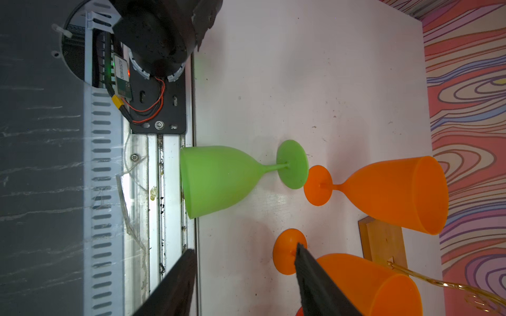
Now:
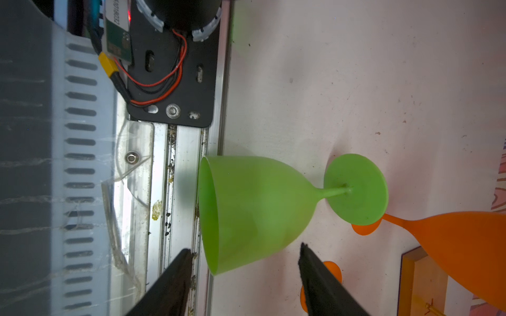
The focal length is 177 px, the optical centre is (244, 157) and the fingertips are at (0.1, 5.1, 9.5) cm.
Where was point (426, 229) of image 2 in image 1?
[350, 186]
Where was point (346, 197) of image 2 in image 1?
[288, 170]
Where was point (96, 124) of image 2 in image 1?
[110, 138]
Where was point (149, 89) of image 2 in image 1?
[143, 113]
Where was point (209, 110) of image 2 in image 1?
[184, 122]
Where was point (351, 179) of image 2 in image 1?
[288, 157]
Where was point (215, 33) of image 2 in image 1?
[182, 75]
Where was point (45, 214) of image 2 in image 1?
[80, 198]
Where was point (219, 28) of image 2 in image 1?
[184, 72]
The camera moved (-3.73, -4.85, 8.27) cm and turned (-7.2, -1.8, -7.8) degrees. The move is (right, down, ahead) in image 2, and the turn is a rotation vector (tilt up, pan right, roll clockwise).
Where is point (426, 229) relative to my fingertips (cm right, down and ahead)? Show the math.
In image 1: (350, 186)
Lens distortion: small
Corrected for the turn = (350, 186) rotated by (7.2, 1.8, 7.8) degrees = (352, 178)
Shift in x = 352 − 426 = -74 px
Pixels from centre = 352 − 244 = 108 px
Depth = (focal length × move right − pixels from centre × move ahead) ÷ shift = (177 × (-3.73) − 108 × 8.27) ÷ (-74) = (-660.21 − 893.16) ÷ (-74) = -1553.37 ÷ (-74) = 21.0 cm
Right of the camera ≈ 21.7 cm
Down from the camera ≈ 7.9 cm
From the fingertips = (right, down, depth) − fingertips = (21.7, 7.9, 21.0) − (0.1, 5.1, 9.5) = (21.6, 2.8, 11.5) cm
Between the fingers? no
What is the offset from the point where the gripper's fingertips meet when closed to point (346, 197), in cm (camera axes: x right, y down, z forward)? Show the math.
In image 1: (288, 170)
Lens distortion: small
Corrected for the turn = (288, 170) rotated by (7.2, 1.8, 7.8) degrees = (293, 154)
Shift in x = 293 − 346 = -53 px
Pixels from centre = 293 − 244 = 49 px
Depth = (focal length × move right − pixels from centre × move ahead) ÷ shift = (177 × (-3.73) − 49 × 8.27) ÷ (-53) = (-660.21 − 405.23) ÷ (-53) = -1065.44 ÷ (-53) = 20.1 cm
Right of the camera ≈ 11.6 cm
Down from the camera ≈ 4.2 cm
From the fingertips = (right, down, depth) − fingertips = (11.6, 4.2, 20.1) − (0.1, 5.1, 9.5) = (11.5, -0.9, 10.6) cm
Between the fingers? no
